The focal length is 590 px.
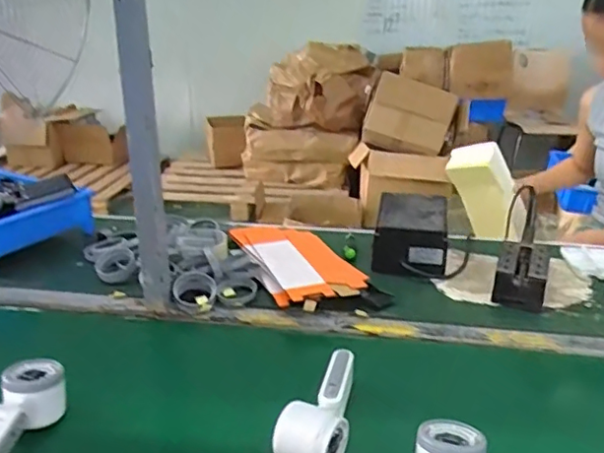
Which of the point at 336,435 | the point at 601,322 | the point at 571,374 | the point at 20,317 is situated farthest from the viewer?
the point at 571,374

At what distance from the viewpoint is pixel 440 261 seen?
0.91 m

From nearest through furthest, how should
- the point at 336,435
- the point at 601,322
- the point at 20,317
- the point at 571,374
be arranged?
the point at 336,435 → the point at 601,322 → the point at 20,317 → the point at 571,374

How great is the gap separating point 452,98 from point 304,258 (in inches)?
80.14

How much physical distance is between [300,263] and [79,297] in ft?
1.11

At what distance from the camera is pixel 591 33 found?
1115 millimetres

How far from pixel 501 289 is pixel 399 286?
0.488 ft

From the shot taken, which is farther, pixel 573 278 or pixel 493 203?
pixel 493 203

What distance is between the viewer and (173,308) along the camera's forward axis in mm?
827

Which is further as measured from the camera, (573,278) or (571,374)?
(571,374)

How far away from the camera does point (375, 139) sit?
2.82 meters

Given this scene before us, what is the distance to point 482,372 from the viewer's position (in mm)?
1273

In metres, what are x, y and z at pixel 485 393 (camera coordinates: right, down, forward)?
(0.397, 0.362, 1.278)

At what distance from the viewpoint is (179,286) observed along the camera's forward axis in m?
0.85

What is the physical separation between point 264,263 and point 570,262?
49.0cm

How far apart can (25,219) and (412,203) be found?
2.068 feet

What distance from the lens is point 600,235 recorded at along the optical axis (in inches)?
49.43

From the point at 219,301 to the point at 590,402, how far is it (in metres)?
0.91

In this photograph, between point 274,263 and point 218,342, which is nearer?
point 218,342

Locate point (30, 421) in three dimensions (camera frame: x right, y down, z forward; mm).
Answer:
(-281, 202, 603)

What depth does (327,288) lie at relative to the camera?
82.8cm

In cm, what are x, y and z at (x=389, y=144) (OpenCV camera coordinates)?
(41.8, -39.2, 280.7)

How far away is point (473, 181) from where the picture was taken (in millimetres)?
1305
